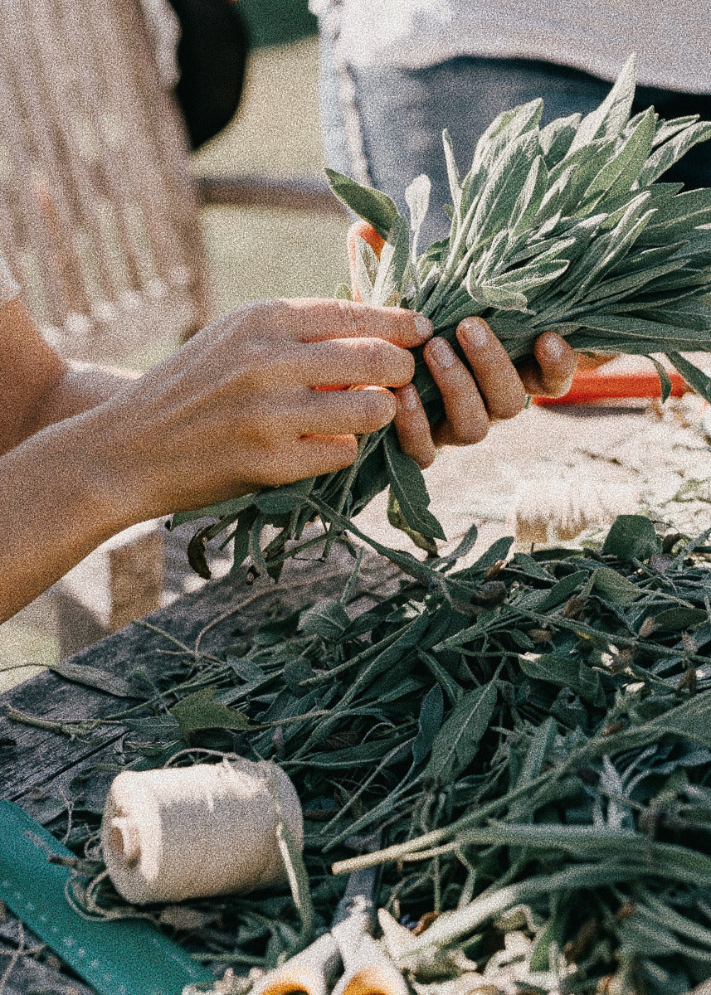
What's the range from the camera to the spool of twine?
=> 65.5 centimetres.
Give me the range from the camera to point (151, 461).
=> 72.1 centimetres.
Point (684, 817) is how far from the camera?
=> 62.8 centimetres.
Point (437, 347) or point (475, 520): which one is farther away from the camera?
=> Point (475, 520).
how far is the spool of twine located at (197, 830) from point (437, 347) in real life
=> 26.7 centimetres.
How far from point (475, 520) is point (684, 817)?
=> 37.5 centimetres.
